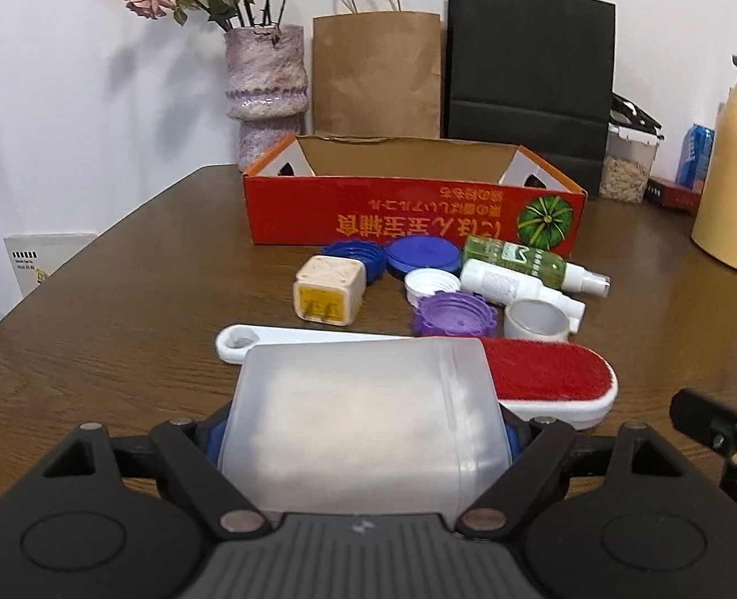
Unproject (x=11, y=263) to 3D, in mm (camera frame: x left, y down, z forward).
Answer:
(1090, -109, 911)

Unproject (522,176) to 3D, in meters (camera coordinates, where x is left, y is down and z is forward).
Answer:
(-0.207, -0.164, 0.511)

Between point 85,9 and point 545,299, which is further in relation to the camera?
point 85,9

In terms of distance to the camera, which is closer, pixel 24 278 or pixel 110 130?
pixel 110 130

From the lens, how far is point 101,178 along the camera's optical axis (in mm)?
770

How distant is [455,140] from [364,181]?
0.26m

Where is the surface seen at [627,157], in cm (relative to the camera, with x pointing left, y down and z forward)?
(-42.6, -23.3, 55.5)

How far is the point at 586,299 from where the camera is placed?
326 mm

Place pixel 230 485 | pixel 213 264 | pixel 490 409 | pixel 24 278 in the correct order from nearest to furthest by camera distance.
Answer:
pixel 230 485
pixel 490 409
pixel 213 264
pixel 24 278

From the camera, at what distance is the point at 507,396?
194 millimetres

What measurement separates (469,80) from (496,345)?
46.2cm

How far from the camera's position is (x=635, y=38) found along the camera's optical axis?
1.729 ft

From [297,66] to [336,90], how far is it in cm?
7.6

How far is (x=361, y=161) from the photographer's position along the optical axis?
573mm

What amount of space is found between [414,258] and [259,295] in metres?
0.13

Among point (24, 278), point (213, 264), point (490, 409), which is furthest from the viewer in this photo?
point (24, 278)

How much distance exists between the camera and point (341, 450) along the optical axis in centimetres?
10.3

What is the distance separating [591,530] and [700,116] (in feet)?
3.01

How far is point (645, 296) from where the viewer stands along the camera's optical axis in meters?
0.33

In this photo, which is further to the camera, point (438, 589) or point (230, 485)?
point (230, 485)

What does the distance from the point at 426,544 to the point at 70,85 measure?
103.6cm

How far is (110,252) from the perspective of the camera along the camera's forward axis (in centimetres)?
39.7

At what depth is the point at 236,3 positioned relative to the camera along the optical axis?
47.8 centimetres
